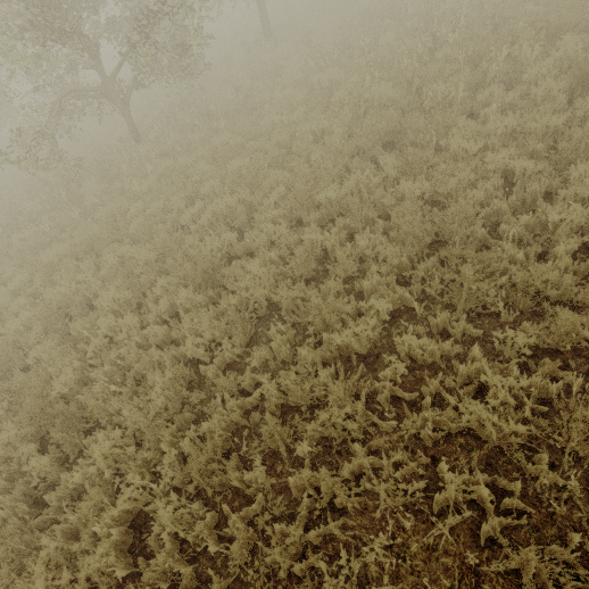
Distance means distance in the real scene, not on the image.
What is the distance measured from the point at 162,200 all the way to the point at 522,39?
8.64 m

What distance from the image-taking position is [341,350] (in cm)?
480

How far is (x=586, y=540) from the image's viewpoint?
276 centimetres

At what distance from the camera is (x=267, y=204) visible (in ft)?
24.7

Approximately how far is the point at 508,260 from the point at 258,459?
3985 mm

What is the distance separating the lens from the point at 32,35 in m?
8.49

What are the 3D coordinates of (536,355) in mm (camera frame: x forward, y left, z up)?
(4078, -2662, -680)

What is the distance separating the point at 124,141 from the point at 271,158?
7.19m

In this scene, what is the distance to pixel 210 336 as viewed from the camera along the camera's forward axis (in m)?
5.32

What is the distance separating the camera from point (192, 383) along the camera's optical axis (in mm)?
5296

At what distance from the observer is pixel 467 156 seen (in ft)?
21.1

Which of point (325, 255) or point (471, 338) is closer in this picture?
point (471, 338)

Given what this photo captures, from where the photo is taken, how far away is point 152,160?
1050 cm

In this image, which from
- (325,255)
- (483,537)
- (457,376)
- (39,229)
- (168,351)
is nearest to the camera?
(483,537)

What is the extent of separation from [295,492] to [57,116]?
42.5 ft

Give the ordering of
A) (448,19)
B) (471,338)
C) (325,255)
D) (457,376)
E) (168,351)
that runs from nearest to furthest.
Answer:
(457,376) → (471,338) → (168,351) → (325,255) → (448,19)

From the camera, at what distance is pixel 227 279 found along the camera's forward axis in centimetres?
642

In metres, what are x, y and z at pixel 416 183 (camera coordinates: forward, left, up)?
(6.06, -1.98, 1.80)

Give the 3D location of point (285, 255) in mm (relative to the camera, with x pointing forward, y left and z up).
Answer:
(6343, 158, 670)

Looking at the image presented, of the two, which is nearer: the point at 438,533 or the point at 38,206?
the point at 438,533

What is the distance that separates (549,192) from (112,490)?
24.3 feet

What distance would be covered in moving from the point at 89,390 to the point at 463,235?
610 centimetres

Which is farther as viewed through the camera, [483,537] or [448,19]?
[448,19]
